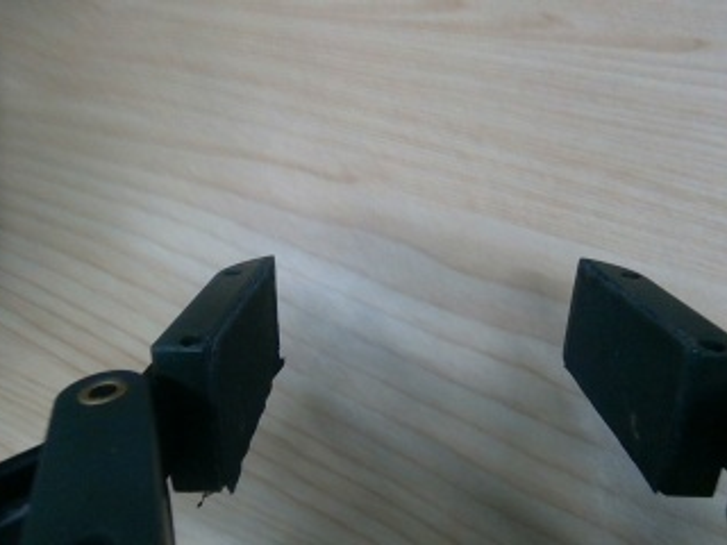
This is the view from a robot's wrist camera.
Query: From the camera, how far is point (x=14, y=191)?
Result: Point (x=14, y=191) appears at a camera distance of 6.3 in.
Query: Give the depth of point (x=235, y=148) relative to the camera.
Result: In camera coordinates, point (x=235, y=148) has a depth of 6.3 in.
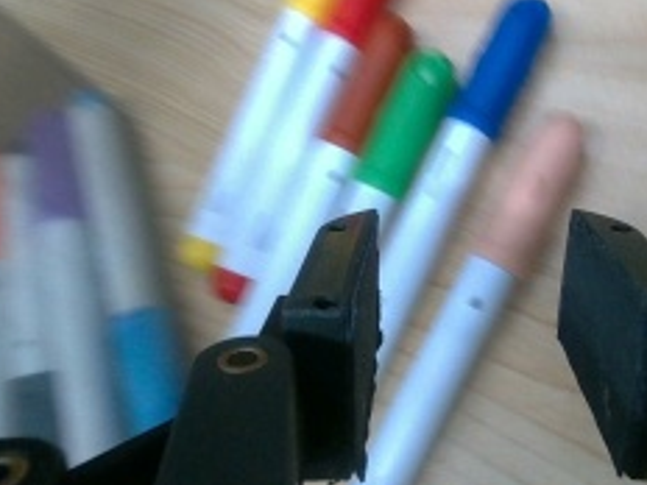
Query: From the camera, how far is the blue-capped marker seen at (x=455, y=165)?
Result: The blue-capped marker seen at (x=455, y=165) appears at a camera distance of 6.6 in.
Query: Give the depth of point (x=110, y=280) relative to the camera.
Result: In camera coordinates, point (x=110, y=280) has a depth of 8.0 in.
